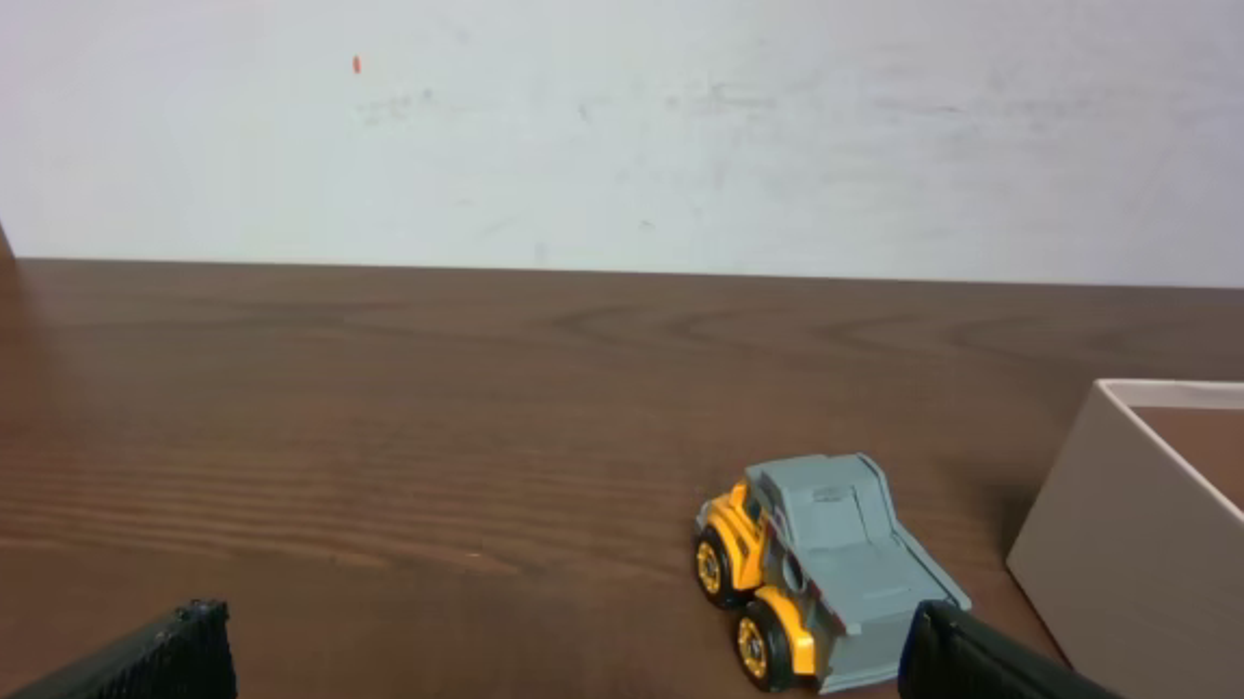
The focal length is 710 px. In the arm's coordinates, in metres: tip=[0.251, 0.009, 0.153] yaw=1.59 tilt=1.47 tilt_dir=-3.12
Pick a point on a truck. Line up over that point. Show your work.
Truck: at (808, 555)
Going straight down, the gripper lands: below the image
Offset right in the image ~ 0.091 m
Offset up in the image ~ 0.118 m
Image right, in the arm's axes = (cos(yaw), sin(yaw)) = (cos(1.59), sin(1.59)) = (-0.019, 1.000)
Image up, in the arm's axes = (-sin(yaw), cos(yaw)) = (-1.000, -0.019)
Move = offset right * image right + offset up * image up = 0.091 * (-0.019, 1.000) + 0.118 * (-1.000, -0.019) = (-0.120, 0.089) m
Goal = tip + move = (0.251, 0.009) + (-0.120, 0.089) = (0.131, 0.098) m
Length of the move = sqrt((-0.120)**2 + 0.089**2) = 0.149 m
Lined up to begin with (within 0.02 m)? 0.149 >= 0.02, so no
